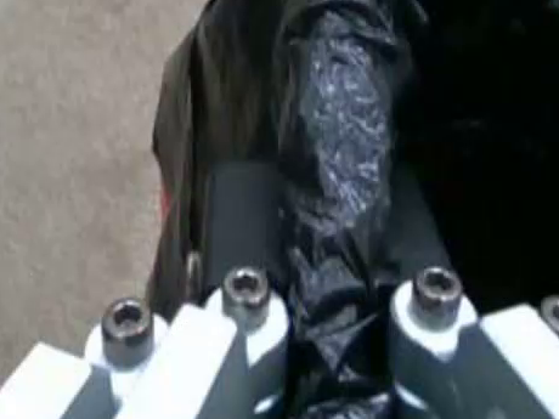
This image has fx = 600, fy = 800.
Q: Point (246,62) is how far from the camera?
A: approximately 12.8 centimetres
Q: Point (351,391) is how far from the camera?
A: approximately 8.7 centimetres
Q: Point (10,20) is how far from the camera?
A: approximately 55.7 centimetres
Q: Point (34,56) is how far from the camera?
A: approximately 54.6 centimetres
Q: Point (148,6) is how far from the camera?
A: approximately 63.7 centimetres
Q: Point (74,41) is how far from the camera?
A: approximately 57.5 centimetres
